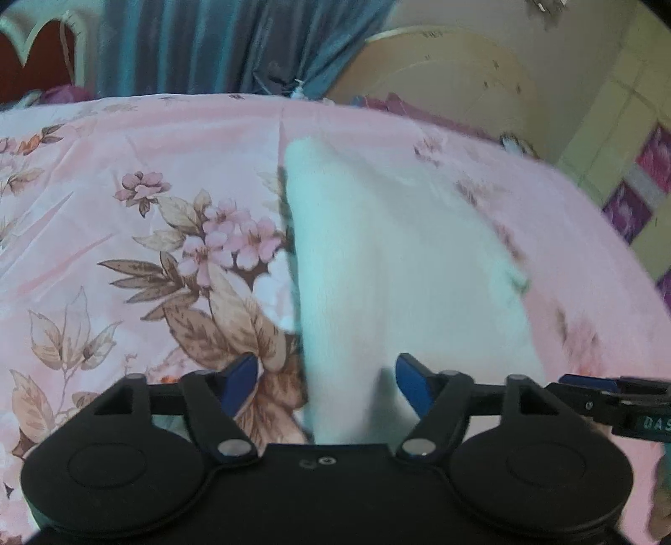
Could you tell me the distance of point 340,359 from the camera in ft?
0.517

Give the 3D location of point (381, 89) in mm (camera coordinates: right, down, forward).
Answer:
(278, -1016, 1388)

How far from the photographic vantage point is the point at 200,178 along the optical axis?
0.252 m

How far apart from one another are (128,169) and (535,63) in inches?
89.92

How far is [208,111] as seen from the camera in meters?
0.339

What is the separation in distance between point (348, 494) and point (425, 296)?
0.521 ft

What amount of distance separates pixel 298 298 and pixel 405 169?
0.867ft

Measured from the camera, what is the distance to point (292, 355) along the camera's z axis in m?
0.173

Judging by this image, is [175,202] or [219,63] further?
[219,63]

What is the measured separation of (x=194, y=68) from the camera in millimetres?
1070

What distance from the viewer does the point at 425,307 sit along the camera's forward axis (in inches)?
7.43

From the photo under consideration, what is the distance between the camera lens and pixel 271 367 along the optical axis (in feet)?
0.540

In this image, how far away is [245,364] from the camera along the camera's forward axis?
0.124m

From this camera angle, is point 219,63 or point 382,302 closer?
point 382,302

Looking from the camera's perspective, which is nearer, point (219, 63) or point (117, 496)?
point (117, 496)

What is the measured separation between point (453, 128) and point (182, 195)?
5.713 feet

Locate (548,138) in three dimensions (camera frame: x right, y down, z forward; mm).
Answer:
(1740, -1149, 1806)

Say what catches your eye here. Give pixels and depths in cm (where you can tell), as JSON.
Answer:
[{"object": "pink floral bedsheet", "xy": [126, 176], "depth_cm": 22.8}, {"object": "tiled wall", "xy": [629, 176]}, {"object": "blue curtain", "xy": [201, 42], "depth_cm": 97.7}, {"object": "cream rounded board", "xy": [440, 71], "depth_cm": 133.1}]
